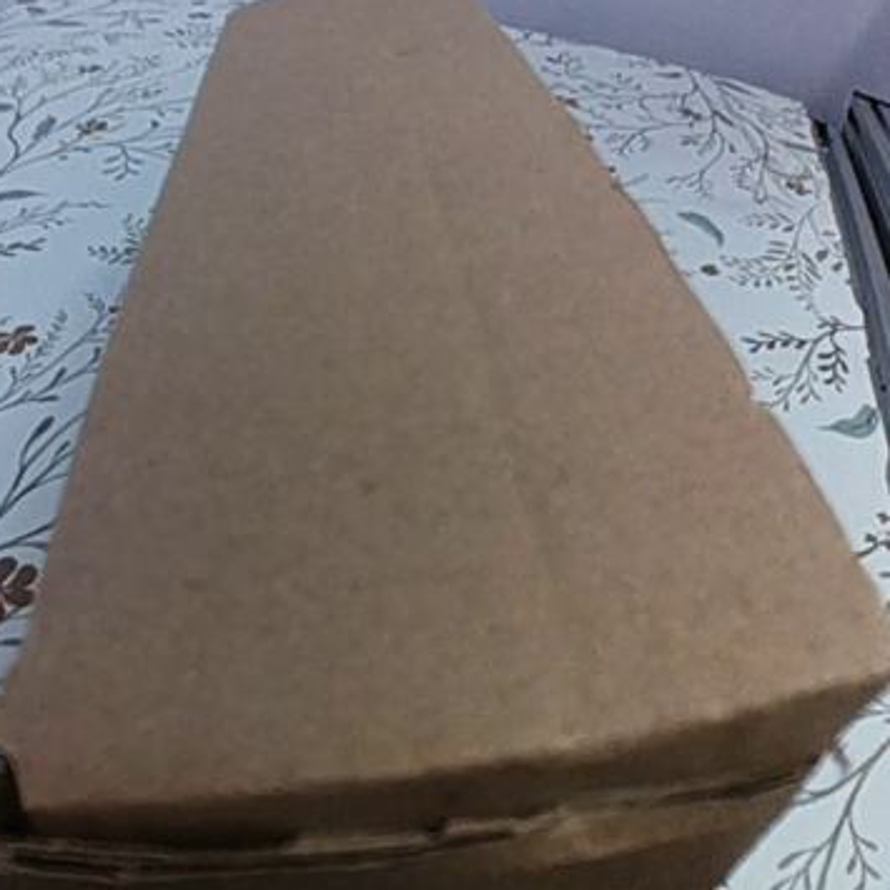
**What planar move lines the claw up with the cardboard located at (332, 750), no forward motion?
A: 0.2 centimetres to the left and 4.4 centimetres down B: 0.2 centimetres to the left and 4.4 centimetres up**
B

